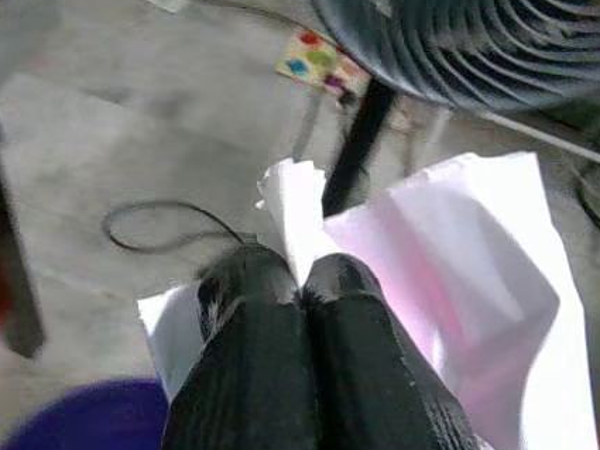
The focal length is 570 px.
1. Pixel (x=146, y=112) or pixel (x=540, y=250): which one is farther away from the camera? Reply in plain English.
It would be pixel (x=146, y=112).
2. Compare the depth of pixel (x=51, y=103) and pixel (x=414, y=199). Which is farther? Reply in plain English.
That's pixel (x=51, y=103).
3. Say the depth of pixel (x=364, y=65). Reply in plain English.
16.1 inches from the camera.
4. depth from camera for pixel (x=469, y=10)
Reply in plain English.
Its depth is about 14.8 inches.
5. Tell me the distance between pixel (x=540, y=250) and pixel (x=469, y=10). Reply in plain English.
It's about 11.7 inches.
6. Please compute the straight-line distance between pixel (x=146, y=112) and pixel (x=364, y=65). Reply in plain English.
Estimated: 30.7 inches.
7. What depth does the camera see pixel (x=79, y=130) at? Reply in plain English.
40.5 inches, roughly.
